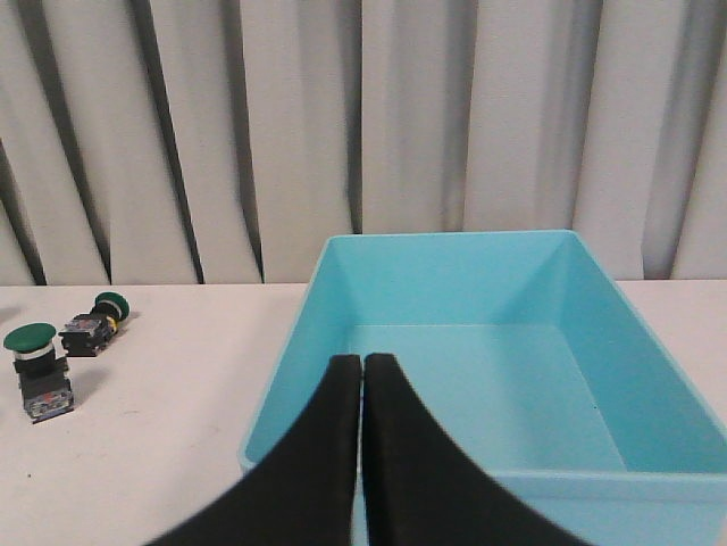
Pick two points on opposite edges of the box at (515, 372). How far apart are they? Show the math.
True size ≈ 26.0 cm
Edges: (296, 324), (713, 416)
Size in the image = sqrt((713 - 296)^2 + (416 - 324)^2) = 427 px
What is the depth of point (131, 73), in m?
0.60
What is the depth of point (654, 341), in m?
0.35
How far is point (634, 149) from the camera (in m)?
0.58
